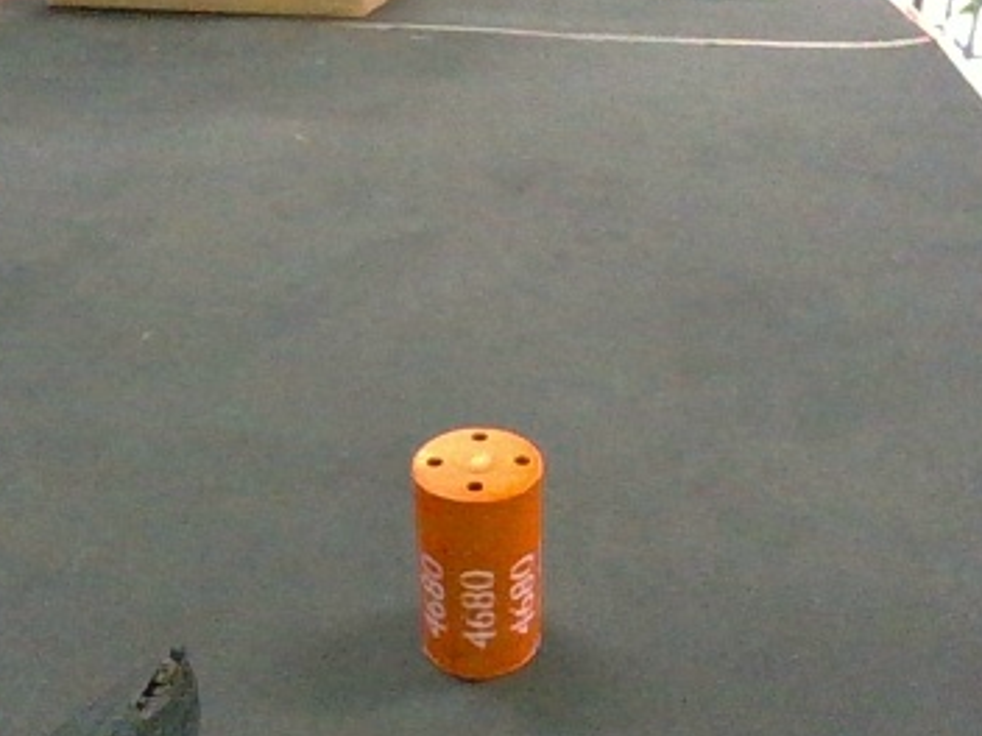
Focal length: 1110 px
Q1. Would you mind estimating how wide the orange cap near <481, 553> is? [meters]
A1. 0.043 meters

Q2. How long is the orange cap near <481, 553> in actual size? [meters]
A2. 0.092 meters

